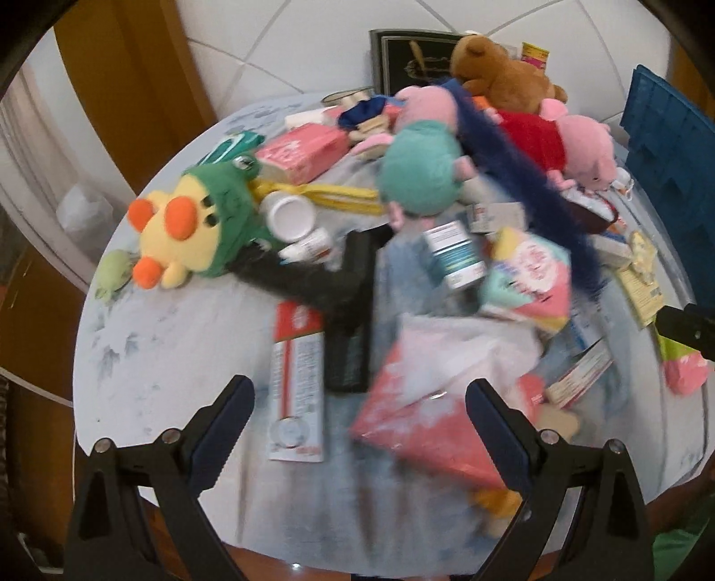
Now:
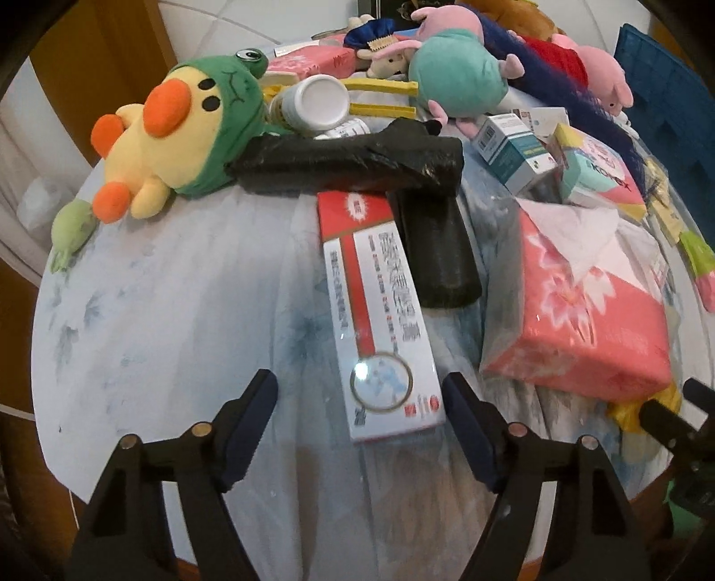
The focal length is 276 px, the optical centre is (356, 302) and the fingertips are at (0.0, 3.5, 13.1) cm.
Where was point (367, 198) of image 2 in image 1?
[307, 312]
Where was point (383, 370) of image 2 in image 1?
[292, 425]
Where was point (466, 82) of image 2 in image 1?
[420, 187]
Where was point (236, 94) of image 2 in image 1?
[228, 213]
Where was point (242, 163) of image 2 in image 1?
[236, 266]
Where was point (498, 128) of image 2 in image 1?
[430, 243]
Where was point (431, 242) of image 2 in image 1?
[334, 353]
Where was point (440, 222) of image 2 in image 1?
[348, 337]
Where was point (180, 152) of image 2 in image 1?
[193, 253]
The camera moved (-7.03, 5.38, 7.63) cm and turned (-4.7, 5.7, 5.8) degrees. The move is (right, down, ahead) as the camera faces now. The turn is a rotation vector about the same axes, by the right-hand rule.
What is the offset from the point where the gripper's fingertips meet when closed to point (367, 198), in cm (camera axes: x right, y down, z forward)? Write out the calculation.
Same point in image 1: (307, 312)
Lens distortion: small
With the camera's turn undone = (307, 312) rotated by (4.7, -5.7, -5.8) degrees = (278, 296)
Parallax in y = 296 − 198 = 98 px
Pixels from centre = 296 − 302 = -6 px
Depth = (focal length × move down − pixels from centre × move ahead) ÷ parallax = (276 × 5.38 − (-6) × 7.63) ÷ 98 = (1484.88 − (-45.78)) ÷ 98 = 1530.66 ÷ 98 = 15.6 cm
Right of the camera ≈ 0.6 cm
Down from the camera ≈ -6.2 cm
Offset = (right, down, depth) − fingertips = (0.6, -6.2, 15.6) − (0.0, 3.5, 13.1) = (0.6, -9.7, 2.5) cm
Between the fingers? no
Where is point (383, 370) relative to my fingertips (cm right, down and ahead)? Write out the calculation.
Same point in image 1: (292, 425)
Lens distortion: too large to triangulate
Estimated depth ≈ 11.1 cm
Right of the camera = (x − centre x) × depth ÷ focal length = (383 − 356) × 11.1 ÷ 276 = 1.1 cm
Down from the camera = (y − centre y) × depth ÷ focal length = (370 − 302) × 11.1 ÷ 276 = 2.7 cm
Offset = (right, down, depth) − fingertips = (1.1, 2.7, 11.1) − (0.0, 3.5, 13.1) = (1.1, -0.8, -2.0) cm
Between the fingers? maybe
